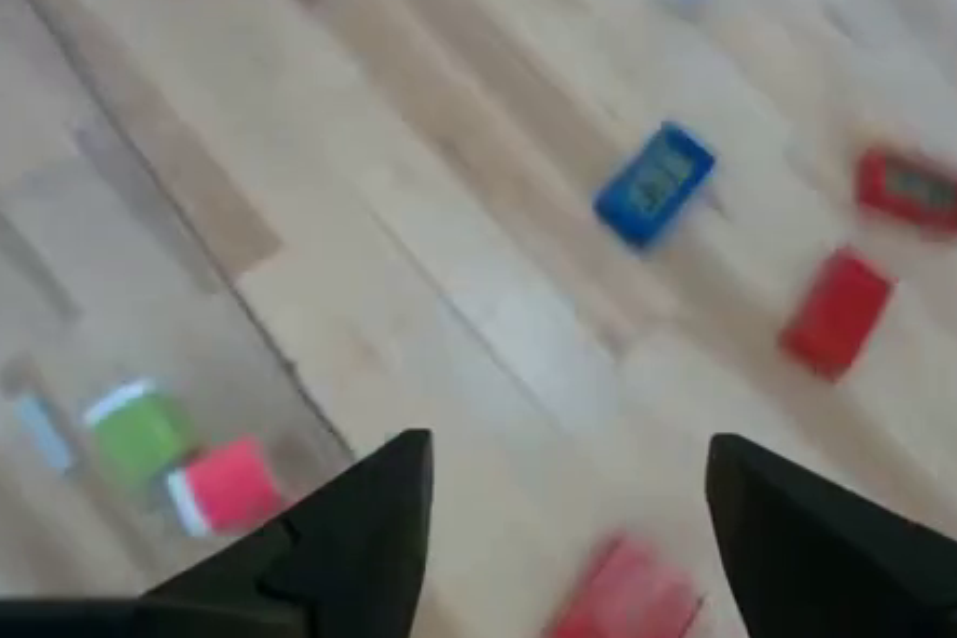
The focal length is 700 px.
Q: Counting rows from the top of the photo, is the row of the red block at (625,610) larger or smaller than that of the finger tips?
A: Larger.
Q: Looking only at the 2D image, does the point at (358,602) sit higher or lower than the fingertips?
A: Lower.
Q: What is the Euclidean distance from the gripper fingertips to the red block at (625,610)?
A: Approximately 0.205 m.
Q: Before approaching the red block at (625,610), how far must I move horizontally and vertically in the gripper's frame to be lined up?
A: Right: 0.039 m / down: 0.149 m.
